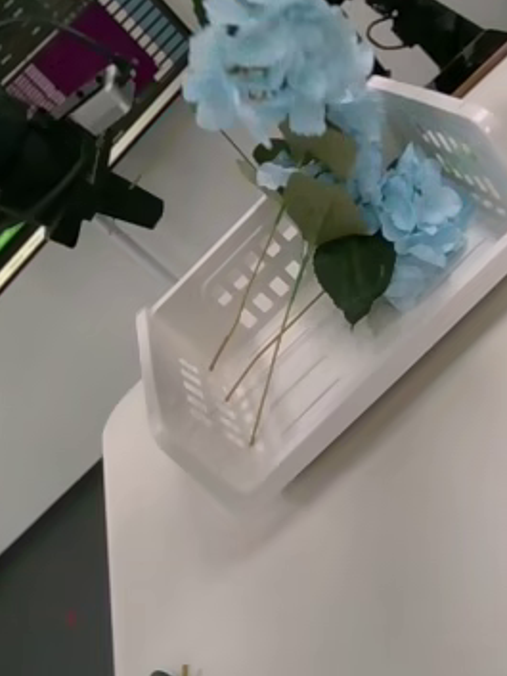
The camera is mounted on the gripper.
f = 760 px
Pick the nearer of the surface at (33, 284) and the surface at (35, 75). the surface at (35, 75)
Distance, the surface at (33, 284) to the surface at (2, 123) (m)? roughly 1.93 meters
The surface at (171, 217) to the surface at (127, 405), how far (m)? roughly 1.44 meters
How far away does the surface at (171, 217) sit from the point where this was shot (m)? roughly 2.37 meters
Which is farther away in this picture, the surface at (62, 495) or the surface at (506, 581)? the surface at (62, 495)
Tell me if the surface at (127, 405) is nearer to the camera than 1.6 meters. yes
